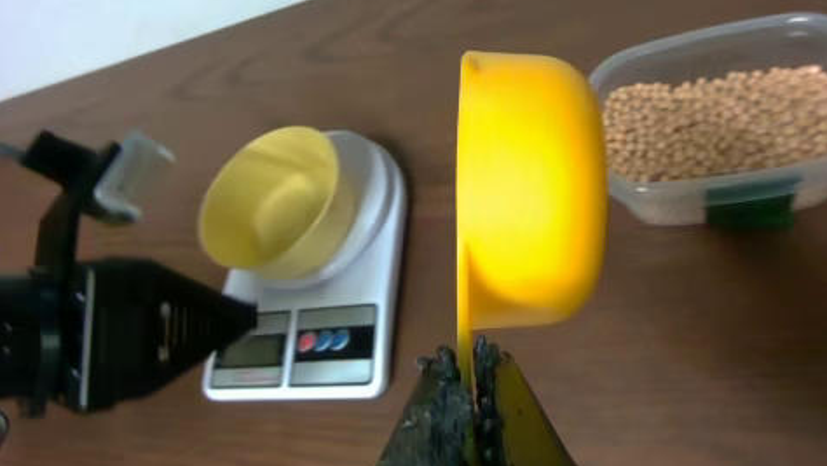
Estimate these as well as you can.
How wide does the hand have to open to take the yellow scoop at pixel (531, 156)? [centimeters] It's about 2.7 cm across.
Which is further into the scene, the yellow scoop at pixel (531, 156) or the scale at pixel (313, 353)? It would be the scale.
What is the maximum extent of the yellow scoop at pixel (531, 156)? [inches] Roughly 2.1 in.
